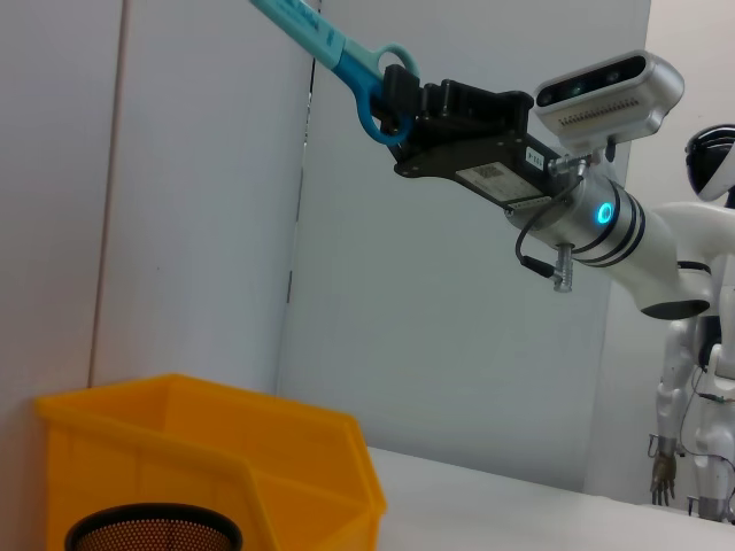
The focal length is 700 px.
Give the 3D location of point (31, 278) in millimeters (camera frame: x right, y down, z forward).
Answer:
(-221, 0, 477)

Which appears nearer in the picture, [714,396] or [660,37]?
[714,396]

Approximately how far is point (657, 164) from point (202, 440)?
218.0 centimetres

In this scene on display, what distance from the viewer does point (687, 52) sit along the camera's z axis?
2852mm

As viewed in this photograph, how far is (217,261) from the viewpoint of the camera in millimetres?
720

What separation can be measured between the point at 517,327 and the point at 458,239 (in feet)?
0.414

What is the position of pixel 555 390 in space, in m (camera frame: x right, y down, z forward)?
(0.225, 0.129, 0.808)

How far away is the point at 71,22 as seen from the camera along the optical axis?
18.69 inches

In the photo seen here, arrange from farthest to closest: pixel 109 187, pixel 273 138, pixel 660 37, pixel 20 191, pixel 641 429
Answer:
pixel 660 37 > pixel 641 429 > pixel 273 138 > pixel 109 187 > pixel 20 191

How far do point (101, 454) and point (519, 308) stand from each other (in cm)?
51.2

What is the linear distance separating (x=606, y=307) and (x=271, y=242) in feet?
1.295

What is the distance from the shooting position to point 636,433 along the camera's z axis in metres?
2.332

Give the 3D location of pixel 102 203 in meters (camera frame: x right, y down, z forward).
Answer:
(-0.194, -0.057, 0.533)

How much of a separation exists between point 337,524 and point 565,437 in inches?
15.03

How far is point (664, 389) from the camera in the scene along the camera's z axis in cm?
215.0

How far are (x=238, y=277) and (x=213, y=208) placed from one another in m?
0.103

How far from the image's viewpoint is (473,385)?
2.758 feet

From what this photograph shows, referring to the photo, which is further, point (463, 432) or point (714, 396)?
point (714, 396)

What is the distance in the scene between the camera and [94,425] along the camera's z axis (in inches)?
18.19

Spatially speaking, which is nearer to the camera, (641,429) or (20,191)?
(20,191)

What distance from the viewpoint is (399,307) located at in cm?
87.2

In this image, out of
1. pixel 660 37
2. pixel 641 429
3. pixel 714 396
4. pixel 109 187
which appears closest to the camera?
pixel 109 187

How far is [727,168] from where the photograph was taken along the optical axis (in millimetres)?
1916
